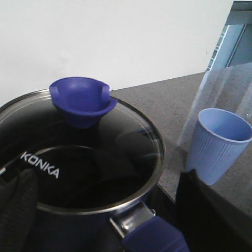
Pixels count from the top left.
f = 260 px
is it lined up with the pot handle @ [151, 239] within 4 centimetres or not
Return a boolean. false
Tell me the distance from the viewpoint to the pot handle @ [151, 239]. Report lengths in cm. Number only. 18
